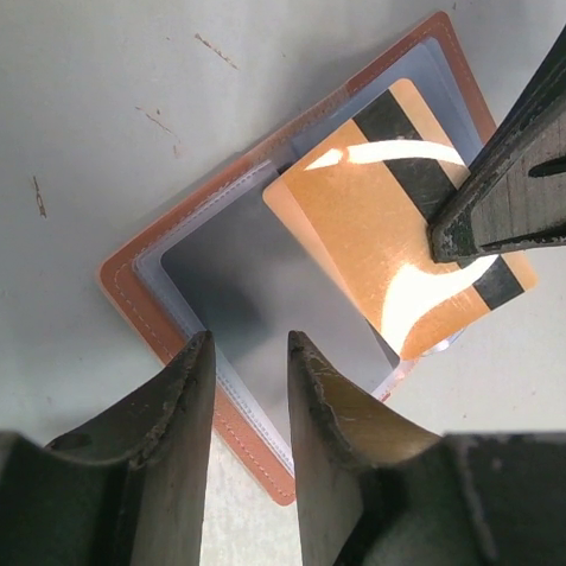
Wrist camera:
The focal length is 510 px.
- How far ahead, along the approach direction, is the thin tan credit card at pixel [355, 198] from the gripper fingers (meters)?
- Roughly 0.039 m.
